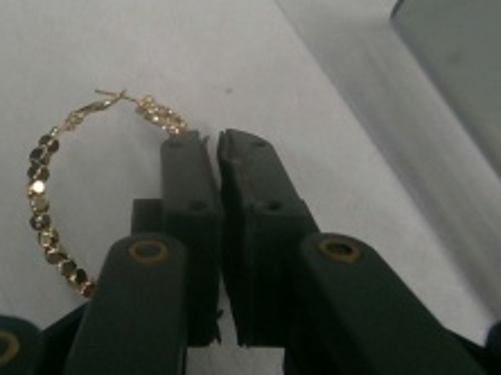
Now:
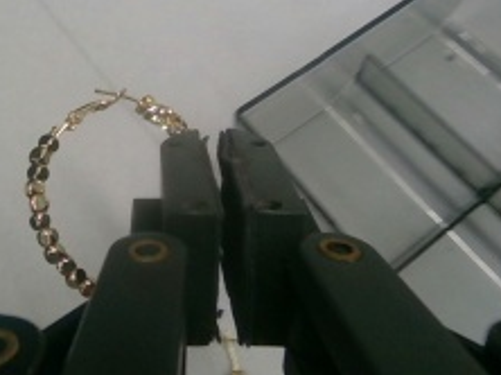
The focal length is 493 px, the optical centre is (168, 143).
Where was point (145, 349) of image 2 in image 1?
on the gripper
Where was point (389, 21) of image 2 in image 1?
out of view
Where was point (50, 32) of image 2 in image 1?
out of view
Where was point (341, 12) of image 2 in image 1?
out of view
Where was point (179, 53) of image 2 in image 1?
out of view
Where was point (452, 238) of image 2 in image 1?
out of view
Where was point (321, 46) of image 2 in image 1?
out of view
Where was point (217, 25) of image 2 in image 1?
out of view
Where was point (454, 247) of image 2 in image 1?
out of view
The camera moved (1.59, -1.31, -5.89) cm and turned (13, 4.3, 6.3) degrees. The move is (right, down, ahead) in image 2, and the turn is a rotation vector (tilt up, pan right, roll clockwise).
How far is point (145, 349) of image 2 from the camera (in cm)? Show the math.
In image 1: it moves with the camera, so can't triangulate
Depth ≈ 5.3 cm
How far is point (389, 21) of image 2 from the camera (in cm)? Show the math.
In image 1: out of view, so can't triangulate
Depth ≈ 16.2 cm
